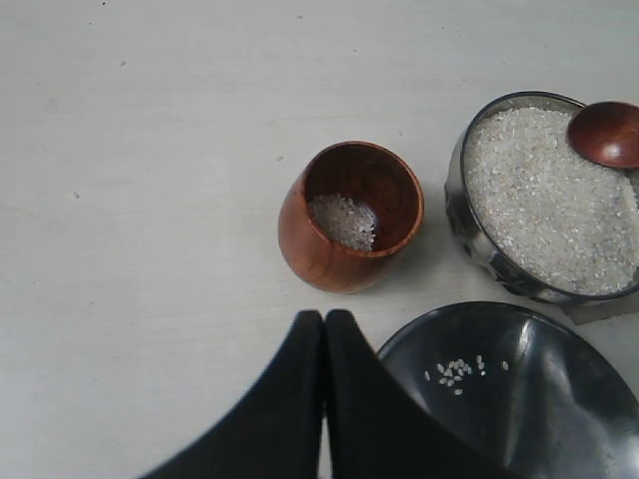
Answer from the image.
Question: Find the true width of the upright brown wooden cup at (333,254). In cm, please. No need to be exact.
Answer: Maybe 8 cm.

Question: Estimate the true distance between the white uncooked rice at (548,199) and the pale desk at (150,199). In cm, please. No need to be exact.
Answer: That's roughly 24 cm.

Question: Tell me the distance from the camera to the flat steel plate at (538,420). In cm, please. No need to be exact.
Answer: Around 30 cm.

